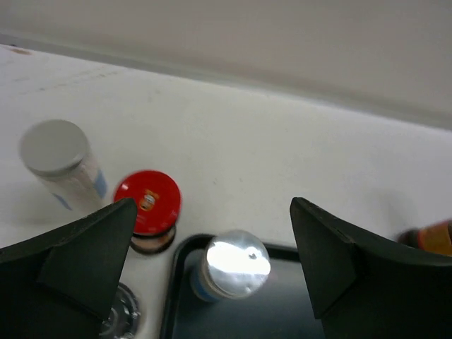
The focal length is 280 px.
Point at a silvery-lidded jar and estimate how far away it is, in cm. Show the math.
Pixel: (233, 268)
Endpoints: (204, 253), (260, 286)
Size in pixels = sqrt((260 - 204)^2 + (286 - 253)^2) = 65 px
True size: about 5.7 cm
Distance from the camera = focal length * true size / size in pixels = 280 * 5.7 / 65 = 24.6 cm
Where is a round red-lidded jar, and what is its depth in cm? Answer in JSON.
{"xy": [154, 192], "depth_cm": 27.3}
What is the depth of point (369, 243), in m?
0.082
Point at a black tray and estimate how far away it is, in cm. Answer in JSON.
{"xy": [277, 312], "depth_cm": 37.2}
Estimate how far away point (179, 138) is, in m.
0.464
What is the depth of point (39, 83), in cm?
45.8
